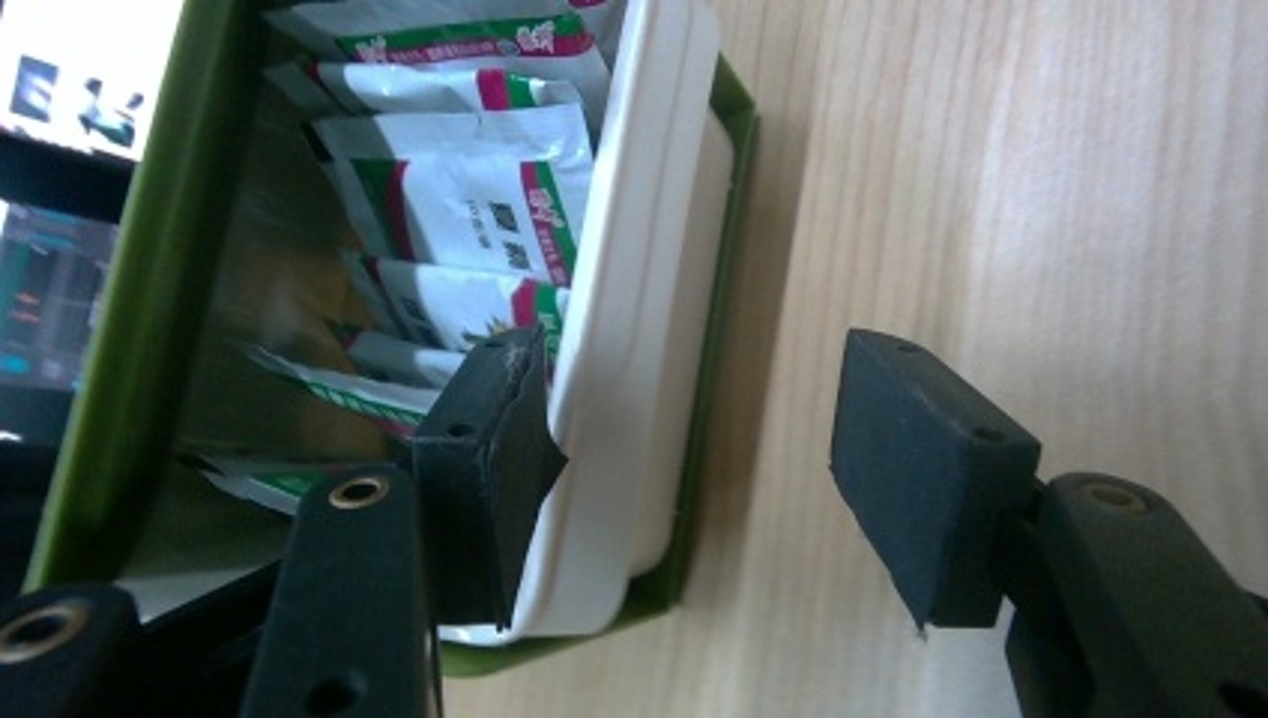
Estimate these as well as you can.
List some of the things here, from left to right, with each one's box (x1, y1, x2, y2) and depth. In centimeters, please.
- green plastic tray: [27, 0, 757, 676], 13.4 cm
- white snack packet: [266, 63, 580, 117], 14.4 cm
- white snack packet: [266, 3, 610, 132], 11.7 cm
- white snack packet: [311, 105, 592, 162], 12.0 cm
- white snack packet: [326, 144, 592, 287], 13.7 cm
- white plastic container: [443, 0, 733, 646], 12.0 cm

